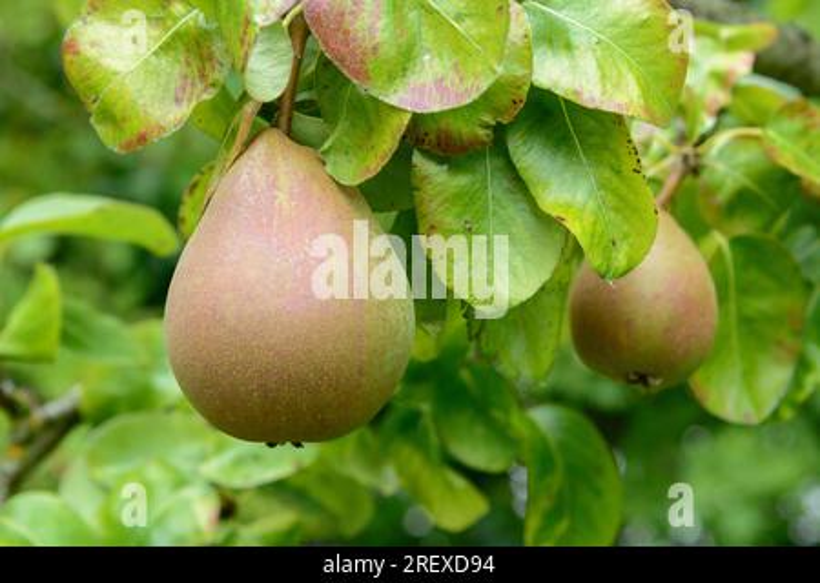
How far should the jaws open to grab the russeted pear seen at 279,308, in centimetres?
About 6.7 cm
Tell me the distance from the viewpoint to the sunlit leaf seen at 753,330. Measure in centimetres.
About 74.7 cm
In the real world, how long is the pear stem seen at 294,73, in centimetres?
About 3.5 cm
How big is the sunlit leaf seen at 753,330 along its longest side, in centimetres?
About 7.0 cm
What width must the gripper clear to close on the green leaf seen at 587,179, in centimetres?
About 3.3 cm
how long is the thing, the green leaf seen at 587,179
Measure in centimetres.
About 5.9 cm
